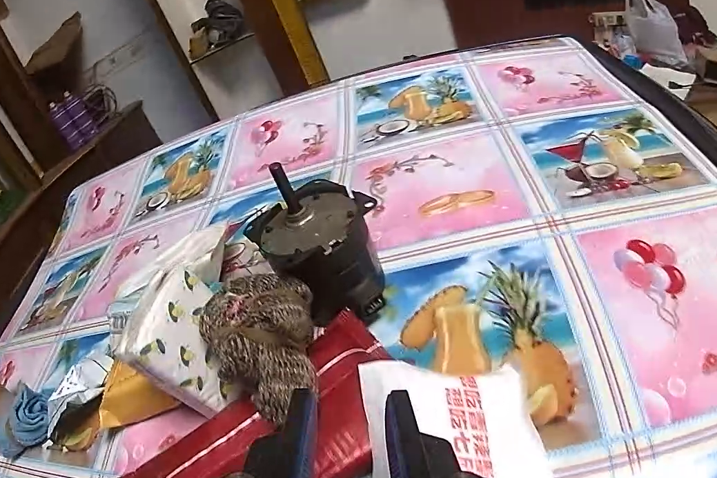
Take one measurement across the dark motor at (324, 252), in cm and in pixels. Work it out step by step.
True span ≈ 8.1 cm
Edges: (248, 224), (383, 275)
Span in pixels = √((383 - 248)² + (275 - 224)²) = 144 px
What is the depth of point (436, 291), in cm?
23.5
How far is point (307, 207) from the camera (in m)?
0.23
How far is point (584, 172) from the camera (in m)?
0.26
